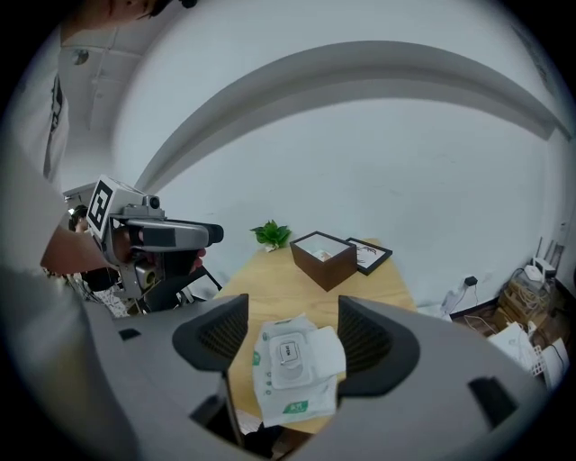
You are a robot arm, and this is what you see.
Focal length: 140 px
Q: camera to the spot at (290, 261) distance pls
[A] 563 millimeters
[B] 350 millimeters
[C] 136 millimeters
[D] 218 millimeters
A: [A]
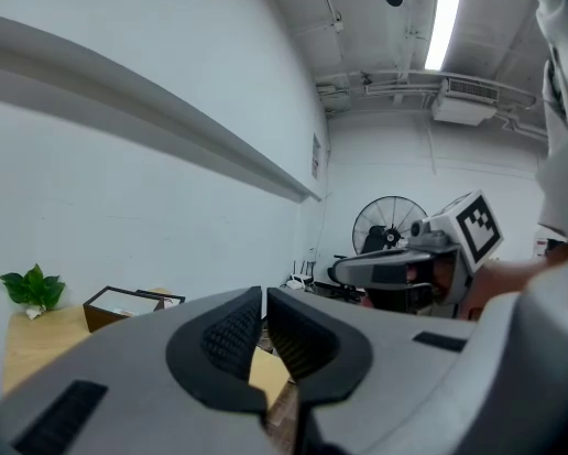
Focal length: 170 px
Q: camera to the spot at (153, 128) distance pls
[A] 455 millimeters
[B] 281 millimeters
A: [A]
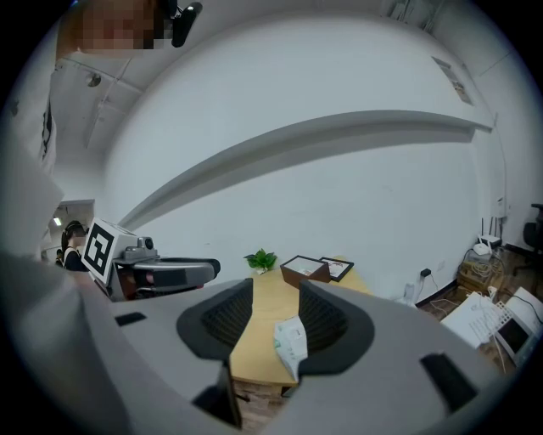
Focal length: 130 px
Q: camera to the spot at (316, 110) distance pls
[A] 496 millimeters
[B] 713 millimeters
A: [A]
